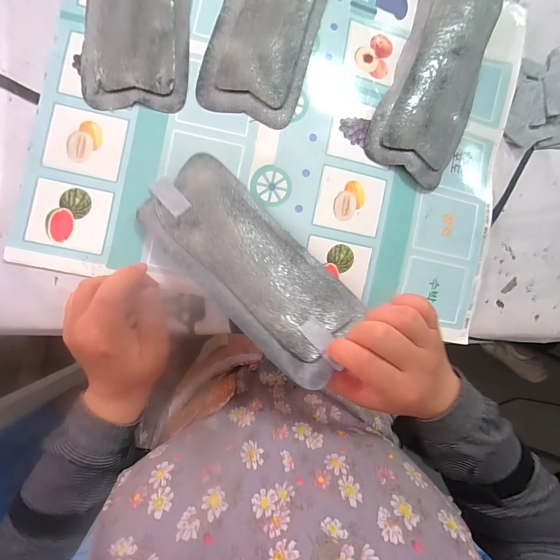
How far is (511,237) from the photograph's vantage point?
36.0cm

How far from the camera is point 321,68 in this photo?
315mm

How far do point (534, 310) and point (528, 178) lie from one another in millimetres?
155

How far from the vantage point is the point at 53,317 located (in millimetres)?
286

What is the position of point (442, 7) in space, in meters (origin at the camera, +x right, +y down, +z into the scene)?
(0.168, -0.283, 0.323)

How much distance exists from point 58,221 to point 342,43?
332 millimetres

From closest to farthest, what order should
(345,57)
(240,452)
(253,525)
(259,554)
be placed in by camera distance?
(259,554) < (253,525) < (240,452) < (345,57)

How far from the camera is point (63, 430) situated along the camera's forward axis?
28.2 centimetres

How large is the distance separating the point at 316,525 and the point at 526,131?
1.453 ft

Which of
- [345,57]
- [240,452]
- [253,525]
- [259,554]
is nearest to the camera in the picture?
[259,554]

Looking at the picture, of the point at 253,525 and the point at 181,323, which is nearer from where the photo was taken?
the point at 253,525

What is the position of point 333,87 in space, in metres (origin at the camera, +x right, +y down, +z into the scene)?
(0.054, -0.196, 0.316)

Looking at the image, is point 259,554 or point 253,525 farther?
point 253,525

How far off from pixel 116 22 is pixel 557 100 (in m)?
0.472

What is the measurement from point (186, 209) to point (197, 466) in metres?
0.220

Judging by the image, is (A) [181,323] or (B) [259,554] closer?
(B) [259,554]

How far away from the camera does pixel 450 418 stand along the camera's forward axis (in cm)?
27.0

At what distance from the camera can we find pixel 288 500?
0.733 ft

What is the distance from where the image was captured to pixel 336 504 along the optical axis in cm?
21.9

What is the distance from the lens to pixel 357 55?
0.323 metres

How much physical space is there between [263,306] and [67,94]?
27.2 cm

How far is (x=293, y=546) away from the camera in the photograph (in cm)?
19.2

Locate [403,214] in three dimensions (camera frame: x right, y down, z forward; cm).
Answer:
(13.0, -7.0, 32.9)
